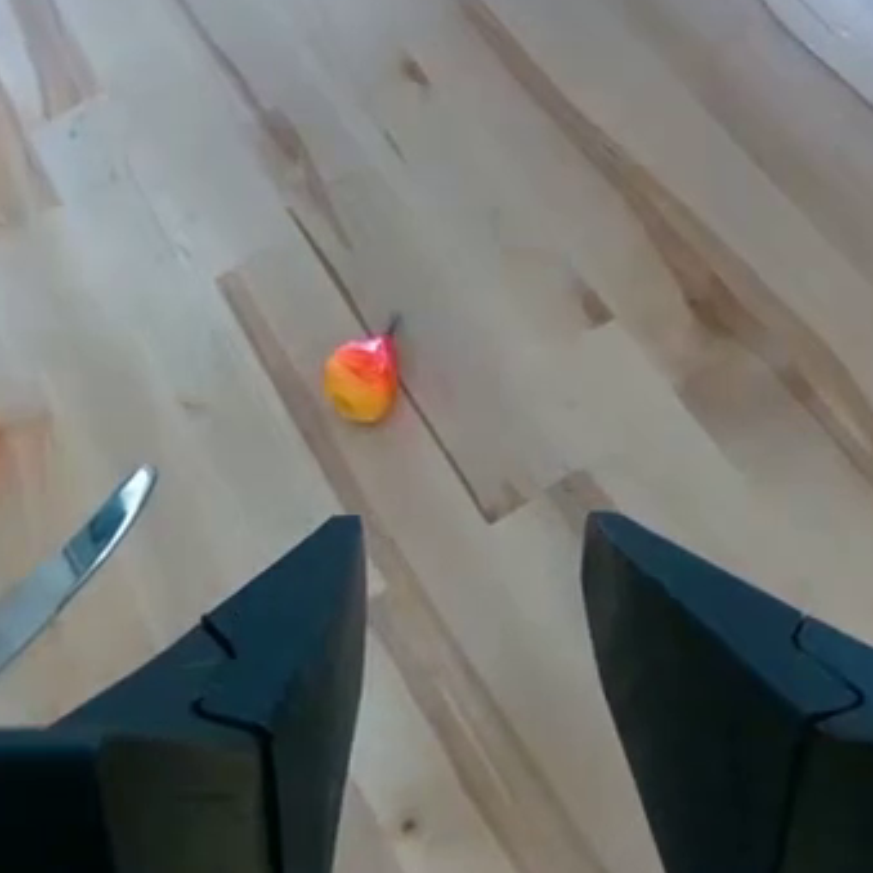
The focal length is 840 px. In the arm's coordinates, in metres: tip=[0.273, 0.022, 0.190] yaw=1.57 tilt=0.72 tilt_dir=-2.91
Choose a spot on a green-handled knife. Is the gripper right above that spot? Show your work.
Green-handled knife: at (24, 611)
Going straight down, the gripper lands at: (554, 661)
Offset right in the image ≈ -0.204 m
Offset up in the image ≈ 0.019 m
Image right, in the arm's axes = (cos(yaw), sin(yaw)) = (cos(1.57), sin(1.57)) = (0.001, 1.000)
Image up, in the arm's axes = (-sin(yaw), cos(yaw)) = (-1.000, 0.001)
Move = offset right × image right + offset up × image up = -0.204 × (0.001, 1.000) + 0.019 × (-1.000, 0.001) = (-0.019, -0.204) m
Target = tip + move = (0.273, 0.022) + (-0.019, -0.204) = (0.254, -0.182) m
Length of the move = √((-0.019)² + (-0.204)²) = 0.205 m
Lined up (within 0.02 m)? 0.205 ≥ 0.02, so no
